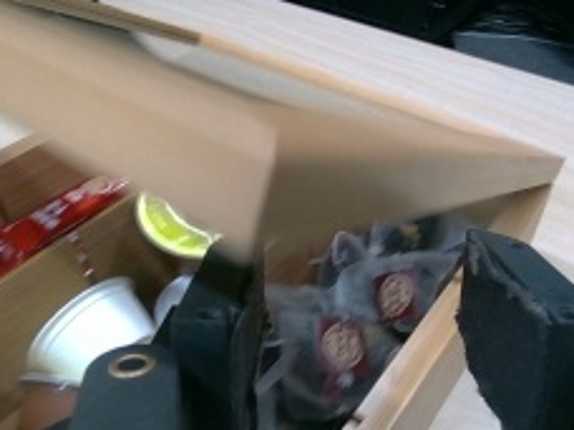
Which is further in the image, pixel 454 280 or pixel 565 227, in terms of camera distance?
pixel 565 227

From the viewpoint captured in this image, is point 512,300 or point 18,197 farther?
point 18,197

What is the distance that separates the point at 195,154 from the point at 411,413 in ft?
0.48

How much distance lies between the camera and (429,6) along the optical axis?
1733 millimetres

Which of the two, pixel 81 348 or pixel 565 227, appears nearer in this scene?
pixel 81 348

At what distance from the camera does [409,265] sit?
21.3 cm

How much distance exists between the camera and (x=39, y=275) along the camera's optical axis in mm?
221

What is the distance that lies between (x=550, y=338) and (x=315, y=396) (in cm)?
12.8

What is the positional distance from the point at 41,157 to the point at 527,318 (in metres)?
0.27

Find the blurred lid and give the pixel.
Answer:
(164, 99)

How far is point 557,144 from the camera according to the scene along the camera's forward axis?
0.39 metres

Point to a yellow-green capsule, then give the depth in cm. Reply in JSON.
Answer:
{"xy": [167, 230], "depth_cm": 23.4}

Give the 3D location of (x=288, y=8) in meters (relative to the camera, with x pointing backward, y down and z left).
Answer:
(-0.592, -0.220, -0.003)

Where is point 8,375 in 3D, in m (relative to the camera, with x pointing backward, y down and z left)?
(-0.227, 0.066, 0.113)

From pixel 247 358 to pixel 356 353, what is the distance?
11.5 centimetres

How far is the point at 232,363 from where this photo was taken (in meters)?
0.07

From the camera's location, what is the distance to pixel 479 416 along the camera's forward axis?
0.782ft

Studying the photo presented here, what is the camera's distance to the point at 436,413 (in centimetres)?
24.0

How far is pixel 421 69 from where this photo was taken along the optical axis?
48.7cm
